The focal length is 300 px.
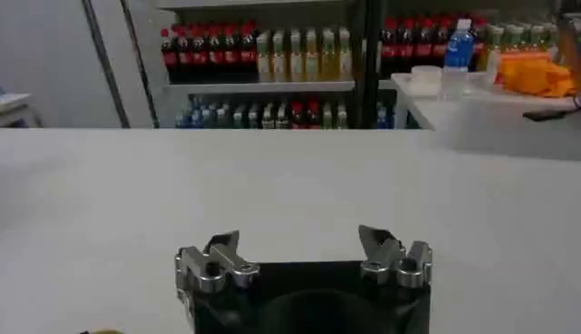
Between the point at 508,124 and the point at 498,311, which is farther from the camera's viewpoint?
the point at 508,124

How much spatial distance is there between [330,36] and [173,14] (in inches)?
32.92

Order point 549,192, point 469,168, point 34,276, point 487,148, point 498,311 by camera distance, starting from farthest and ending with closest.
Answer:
point 487,148 → point 469,168 → point 549,192 → point 34,276 → point 498,311

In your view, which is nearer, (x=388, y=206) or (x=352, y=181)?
(x=388, y=206)

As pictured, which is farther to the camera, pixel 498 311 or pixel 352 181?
pixel 352 181

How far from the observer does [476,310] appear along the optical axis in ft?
0.928

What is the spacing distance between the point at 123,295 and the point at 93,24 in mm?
2122

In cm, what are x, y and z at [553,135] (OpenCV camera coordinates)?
(54.2, -7.7, 62.2)

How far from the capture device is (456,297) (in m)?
0.297

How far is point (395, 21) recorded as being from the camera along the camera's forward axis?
123.6 centimetres

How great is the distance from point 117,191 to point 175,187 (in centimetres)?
9.5

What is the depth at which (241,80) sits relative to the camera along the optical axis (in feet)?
4.503

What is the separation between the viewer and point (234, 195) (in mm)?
470

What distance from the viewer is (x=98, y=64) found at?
6.400ft

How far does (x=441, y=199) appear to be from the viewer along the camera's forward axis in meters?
0.440

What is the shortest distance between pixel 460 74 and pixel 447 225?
1.954 feet

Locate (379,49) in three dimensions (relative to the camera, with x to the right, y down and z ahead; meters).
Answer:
(0.331, -0.474, 1.154)

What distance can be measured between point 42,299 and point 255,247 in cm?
22.8

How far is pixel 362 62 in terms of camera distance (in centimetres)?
118.7

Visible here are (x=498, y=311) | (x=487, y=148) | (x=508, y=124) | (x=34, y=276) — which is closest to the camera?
(x=498, y=311)

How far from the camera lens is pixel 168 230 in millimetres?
403

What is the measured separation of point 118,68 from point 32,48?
1.837 feet

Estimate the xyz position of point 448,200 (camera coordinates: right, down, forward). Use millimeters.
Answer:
(226, 40, 437)
